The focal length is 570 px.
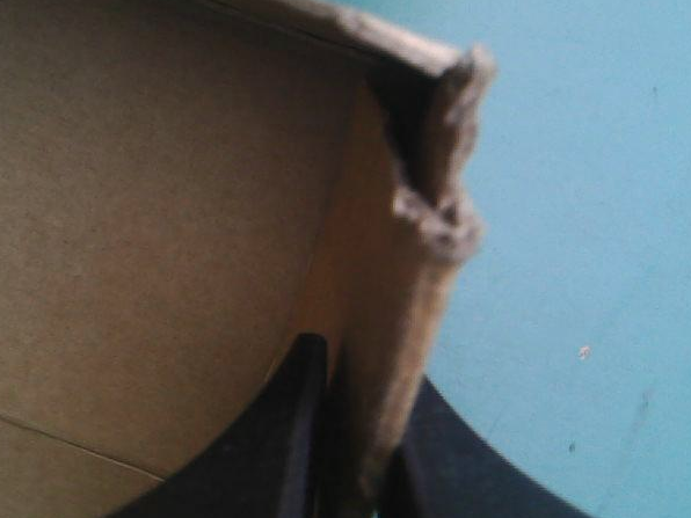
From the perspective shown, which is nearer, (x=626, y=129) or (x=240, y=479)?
(x=240, y=479)

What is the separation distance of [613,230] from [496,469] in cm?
20.5

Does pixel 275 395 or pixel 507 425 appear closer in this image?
pixel 275 395

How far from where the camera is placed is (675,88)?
10.29 inches

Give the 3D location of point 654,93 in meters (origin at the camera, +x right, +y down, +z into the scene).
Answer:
(0.140, -0.076, 0.260)

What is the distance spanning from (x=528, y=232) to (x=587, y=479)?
101mm

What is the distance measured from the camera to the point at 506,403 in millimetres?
237

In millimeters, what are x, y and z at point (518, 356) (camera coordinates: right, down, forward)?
(71, 40, 240)

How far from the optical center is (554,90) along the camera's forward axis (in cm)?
25.7

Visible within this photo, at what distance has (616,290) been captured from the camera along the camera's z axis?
0.25 m

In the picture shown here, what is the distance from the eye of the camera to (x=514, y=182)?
0.823ft

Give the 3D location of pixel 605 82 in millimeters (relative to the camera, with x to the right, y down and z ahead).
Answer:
(118, -80, 259)

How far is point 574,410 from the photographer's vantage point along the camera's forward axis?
0.784 feet

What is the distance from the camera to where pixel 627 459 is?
0.24 meters

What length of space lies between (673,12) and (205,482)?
0.30m

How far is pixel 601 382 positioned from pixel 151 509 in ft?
0.72

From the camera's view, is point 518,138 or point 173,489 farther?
point 518,138

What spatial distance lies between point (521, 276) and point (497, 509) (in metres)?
0.19

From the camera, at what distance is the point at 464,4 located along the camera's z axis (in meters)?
0.26

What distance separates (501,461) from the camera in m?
0.08

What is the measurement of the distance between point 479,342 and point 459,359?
0.01 meters
